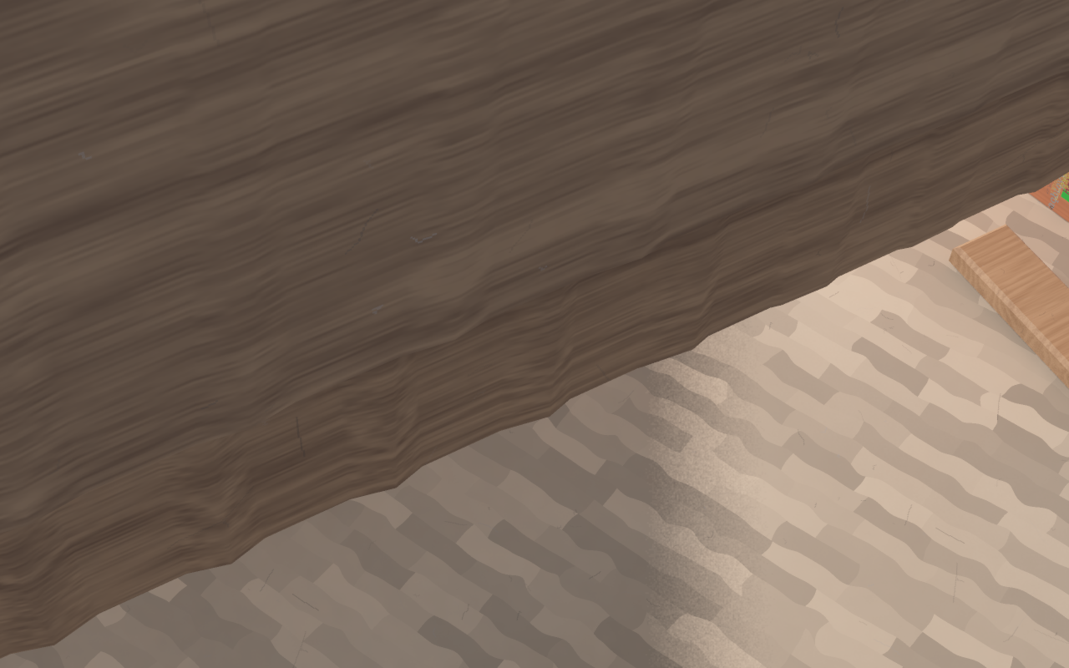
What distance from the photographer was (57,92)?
32.2cm

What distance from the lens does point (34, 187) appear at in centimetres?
33.6

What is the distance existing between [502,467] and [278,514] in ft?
0.633

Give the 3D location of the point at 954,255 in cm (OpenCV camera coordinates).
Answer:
(18.2, -3.4, 78.0)

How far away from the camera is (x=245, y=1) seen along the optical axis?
0.330 metres

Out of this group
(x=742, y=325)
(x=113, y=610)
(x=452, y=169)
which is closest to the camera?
(x=452, y=169)

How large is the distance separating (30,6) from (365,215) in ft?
0.338

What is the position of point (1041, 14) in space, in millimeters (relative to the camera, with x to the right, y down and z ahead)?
(136, -85, 481)

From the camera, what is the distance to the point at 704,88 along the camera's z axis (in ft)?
1.392

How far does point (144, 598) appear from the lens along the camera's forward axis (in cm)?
66.8

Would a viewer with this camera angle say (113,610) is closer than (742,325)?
Yes

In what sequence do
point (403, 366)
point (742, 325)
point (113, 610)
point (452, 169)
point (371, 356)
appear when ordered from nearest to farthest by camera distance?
point (452, 169)
point (371, 356)
point (403, 366)
point (113, 610)
point (742, 325)

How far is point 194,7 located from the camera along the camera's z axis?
32.5cm

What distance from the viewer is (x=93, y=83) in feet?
1.067

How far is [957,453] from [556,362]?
0.807ft

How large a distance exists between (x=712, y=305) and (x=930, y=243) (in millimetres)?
251

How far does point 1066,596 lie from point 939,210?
6.89 inches

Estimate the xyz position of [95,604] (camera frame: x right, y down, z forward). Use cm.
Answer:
(-12.5, 7.7, 51.1)

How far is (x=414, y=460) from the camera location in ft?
1.788

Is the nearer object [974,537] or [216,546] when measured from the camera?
[216,546]

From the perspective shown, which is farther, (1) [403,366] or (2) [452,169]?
(1) [403,366]

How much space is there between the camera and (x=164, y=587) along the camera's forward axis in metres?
0.671

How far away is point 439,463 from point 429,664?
0.289 ft
